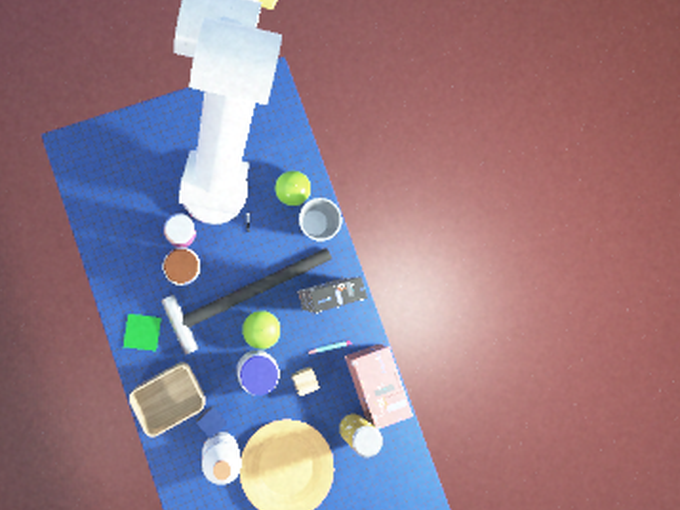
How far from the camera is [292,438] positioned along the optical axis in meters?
1.483

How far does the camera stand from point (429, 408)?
2.422 m

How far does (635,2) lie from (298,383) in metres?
1.906

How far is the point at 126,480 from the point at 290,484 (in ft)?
3.169

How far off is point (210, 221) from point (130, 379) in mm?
329

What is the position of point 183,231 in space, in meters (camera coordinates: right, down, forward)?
(-0.273, -0.041, 1.337)

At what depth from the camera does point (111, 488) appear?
225.2 centimetres

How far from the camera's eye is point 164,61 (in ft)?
7.634

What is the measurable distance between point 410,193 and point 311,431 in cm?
112.9

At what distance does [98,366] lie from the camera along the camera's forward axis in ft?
7.409

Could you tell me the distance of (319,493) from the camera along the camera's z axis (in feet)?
4.851

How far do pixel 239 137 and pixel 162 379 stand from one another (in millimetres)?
538

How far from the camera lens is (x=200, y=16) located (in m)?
1.010

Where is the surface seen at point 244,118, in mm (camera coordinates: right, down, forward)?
(-137, -197, 1100)

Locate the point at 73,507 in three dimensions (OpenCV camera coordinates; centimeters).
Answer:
(-76.2, 71.9, 223.2)

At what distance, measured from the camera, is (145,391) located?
1443 mm

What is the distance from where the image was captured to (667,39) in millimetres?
2616
